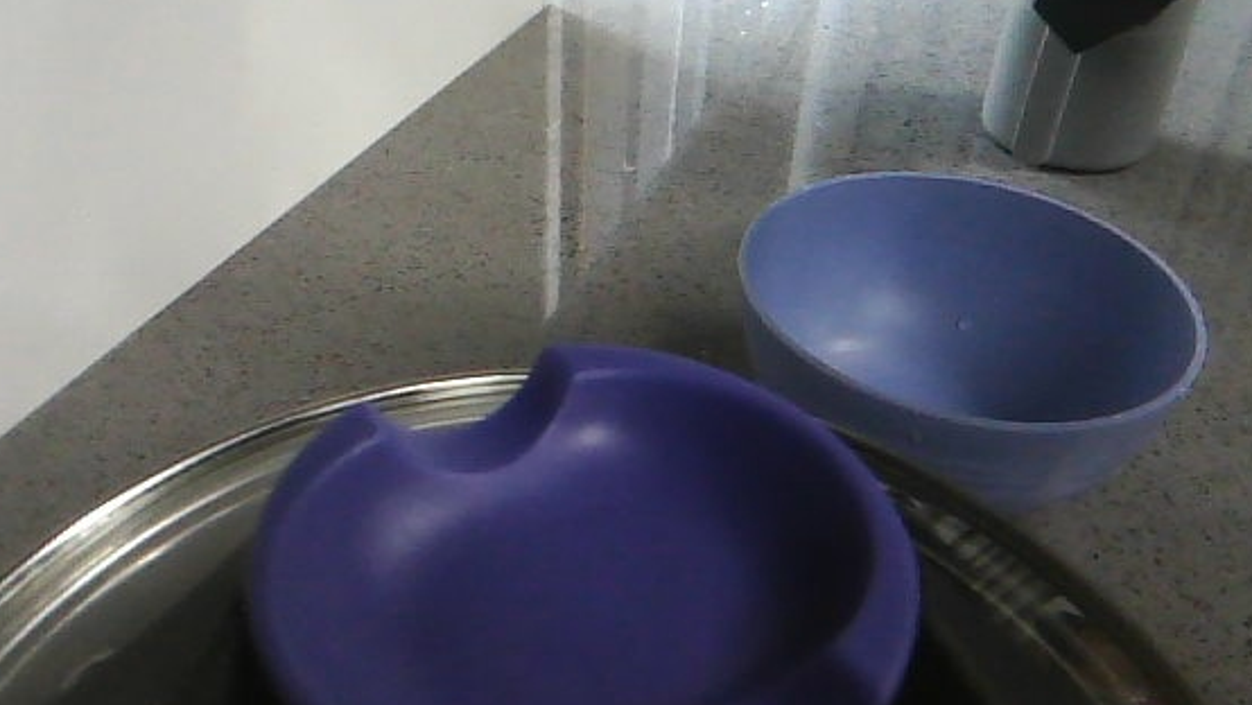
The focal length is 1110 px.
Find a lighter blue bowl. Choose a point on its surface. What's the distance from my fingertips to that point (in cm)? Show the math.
Where the fingertips would meet: pixel (576, 601), depth ≈ 11.6 cm
Lighter blue bowl: pixel (968, 324), depth ≈ 43.0 cm
Ahead = object depth − fingertip depth = 43.0 − 11.6 = 31.4 cm
Right of the fingertips ≈ 15.0 cm
Down from the fingertips ≈ -1.8 cm
Distance = √(ahead² + right² + down²) = √(31.4² + 15.0² + (-1.8)²) = 34.8 cm
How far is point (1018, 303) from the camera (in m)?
0.422
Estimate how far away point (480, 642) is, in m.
0.106
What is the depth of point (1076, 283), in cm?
41.2
